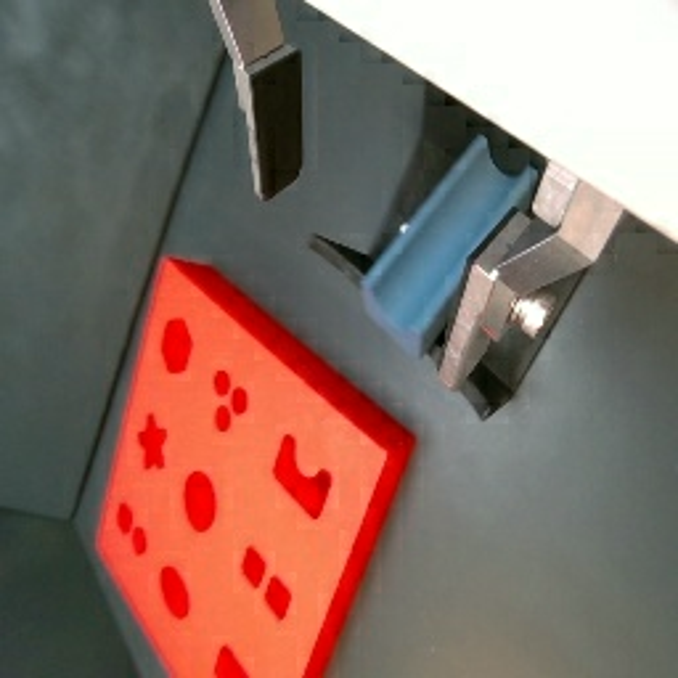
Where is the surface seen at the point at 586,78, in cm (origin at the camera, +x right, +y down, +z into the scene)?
(3.9, -3.0, 6.2)

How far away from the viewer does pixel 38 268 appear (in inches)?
16.02

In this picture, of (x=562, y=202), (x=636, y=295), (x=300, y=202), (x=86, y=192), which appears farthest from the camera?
(x=86, y=192)

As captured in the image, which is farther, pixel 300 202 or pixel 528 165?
pixel 300 202

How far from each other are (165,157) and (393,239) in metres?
0.241

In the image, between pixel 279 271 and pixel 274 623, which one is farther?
pixel 279 271

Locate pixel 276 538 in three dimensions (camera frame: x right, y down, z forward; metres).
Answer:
(-0.037, 0.101, 0.284)

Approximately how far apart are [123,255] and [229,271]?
12.6cm

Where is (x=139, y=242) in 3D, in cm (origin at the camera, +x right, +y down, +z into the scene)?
(-19.4, -7.5, 41.6)

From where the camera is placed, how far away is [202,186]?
1.296 ft

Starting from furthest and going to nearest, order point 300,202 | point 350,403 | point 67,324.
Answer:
point 67,324, point 300,202, point 350,403

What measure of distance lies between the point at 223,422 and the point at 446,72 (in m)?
0.274

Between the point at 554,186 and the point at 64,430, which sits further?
the point at 64,430

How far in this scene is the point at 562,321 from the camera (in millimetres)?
238

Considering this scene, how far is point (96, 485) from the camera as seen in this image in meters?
0.489

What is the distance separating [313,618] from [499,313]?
0.221m

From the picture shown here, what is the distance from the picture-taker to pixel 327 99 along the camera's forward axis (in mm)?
322

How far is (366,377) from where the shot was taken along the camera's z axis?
0.304 m

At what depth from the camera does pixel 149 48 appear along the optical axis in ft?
1.182

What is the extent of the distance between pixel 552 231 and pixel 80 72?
1.340ft

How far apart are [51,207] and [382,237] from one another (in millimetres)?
321

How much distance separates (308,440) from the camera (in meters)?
0.270

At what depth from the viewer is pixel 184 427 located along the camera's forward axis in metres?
0.334
